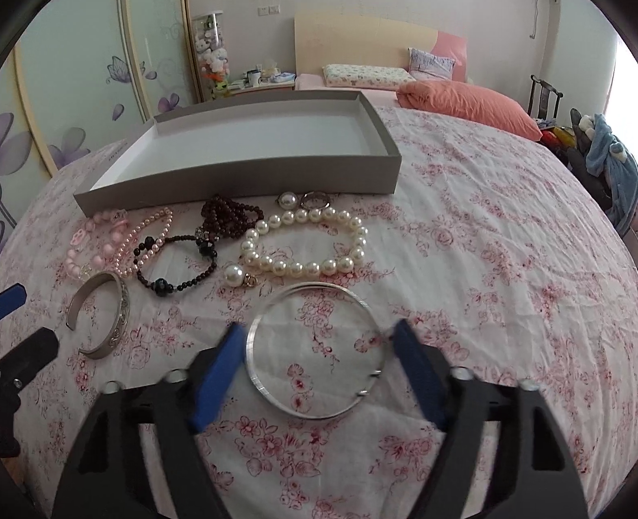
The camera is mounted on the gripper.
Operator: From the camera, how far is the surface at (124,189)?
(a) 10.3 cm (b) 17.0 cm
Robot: (b) 17.0 cm
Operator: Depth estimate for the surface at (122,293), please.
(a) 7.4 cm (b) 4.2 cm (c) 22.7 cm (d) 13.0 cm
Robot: (d) 13.0 cm
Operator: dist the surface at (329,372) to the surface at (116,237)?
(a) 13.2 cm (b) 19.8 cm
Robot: (b) 19.8 cm
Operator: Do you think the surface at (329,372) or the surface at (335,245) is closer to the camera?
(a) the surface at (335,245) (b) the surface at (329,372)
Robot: (b) the surface at (329,372)
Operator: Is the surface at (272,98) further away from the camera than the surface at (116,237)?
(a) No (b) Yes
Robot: (b) Yes
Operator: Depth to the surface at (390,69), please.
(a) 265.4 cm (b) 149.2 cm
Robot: (b) 149.2 cm
